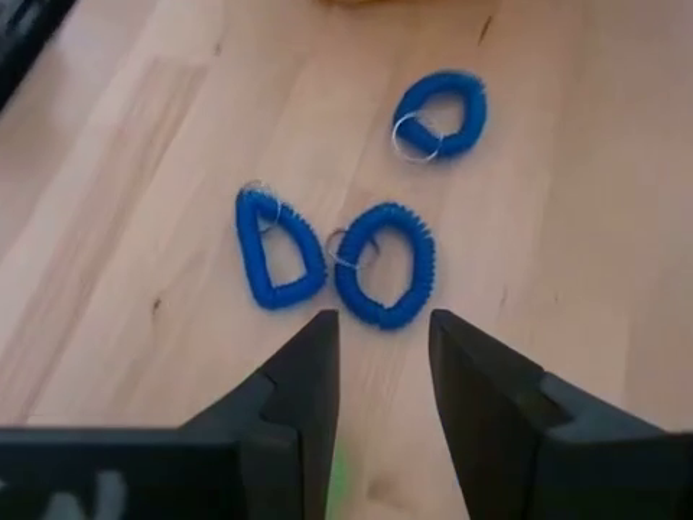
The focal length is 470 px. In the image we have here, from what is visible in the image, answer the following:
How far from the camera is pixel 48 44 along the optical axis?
256mm

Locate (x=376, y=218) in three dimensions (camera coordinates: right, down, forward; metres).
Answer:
(0.013, -0.019, 0.217)

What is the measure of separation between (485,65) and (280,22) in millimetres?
119

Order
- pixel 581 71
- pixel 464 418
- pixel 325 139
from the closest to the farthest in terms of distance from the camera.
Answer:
pixel 464 418 < pixel 325 139 < pixel 581 71

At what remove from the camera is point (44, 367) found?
194 millimetres

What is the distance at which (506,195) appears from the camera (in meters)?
0.234

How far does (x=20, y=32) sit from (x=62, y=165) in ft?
0.290

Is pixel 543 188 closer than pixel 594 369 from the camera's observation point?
No

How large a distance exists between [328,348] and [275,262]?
0.424ft

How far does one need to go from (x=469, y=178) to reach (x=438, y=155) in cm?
2.0

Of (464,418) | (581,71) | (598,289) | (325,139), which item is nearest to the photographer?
(464,418)

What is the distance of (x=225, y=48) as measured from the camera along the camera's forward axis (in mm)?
259

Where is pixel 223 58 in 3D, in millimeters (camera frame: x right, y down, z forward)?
(-68, -111, 257)

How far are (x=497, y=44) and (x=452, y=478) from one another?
230 mm

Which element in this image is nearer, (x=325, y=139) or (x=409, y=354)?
(x=409, y=354)

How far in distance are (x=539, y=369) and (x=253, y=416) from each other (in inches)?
1.80

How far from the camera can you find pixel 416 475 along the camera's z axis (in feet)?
0.613

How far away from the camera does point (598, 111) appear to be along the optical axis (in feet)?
0.838

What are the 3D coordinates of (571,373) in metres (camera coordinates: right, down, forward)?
(0.097, 0.049, 0.204)

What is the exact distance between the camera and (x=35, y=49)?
253 mm

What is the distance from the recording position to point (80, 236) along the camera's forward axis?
21.6 cm

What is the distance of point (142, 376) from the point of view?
0.195 metres

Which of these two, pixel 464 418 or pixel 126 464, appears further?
pixel 464 418
